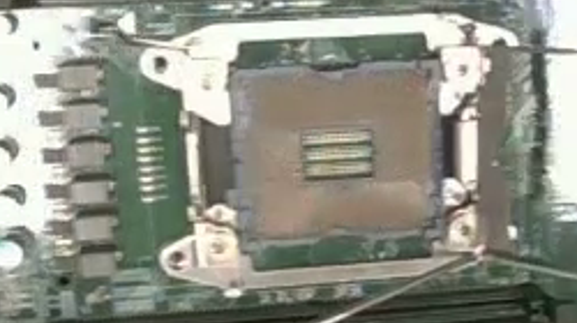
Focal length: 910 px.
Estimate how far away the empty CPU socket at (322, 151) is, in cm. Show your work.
Real size ≈ 8.8 cm
Edge pixels: (185, 158), (497, 143)
Size in the image = √((497 − 185)² + (158 − 143)²) = 312 px
Depth = focal length × real size / size in the image = 910 × 8.8 / 312 = 25.7 cm
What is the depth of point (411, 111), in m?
0.255
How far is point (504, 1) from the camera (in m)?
0.253
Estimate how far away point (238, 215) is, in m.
0.255
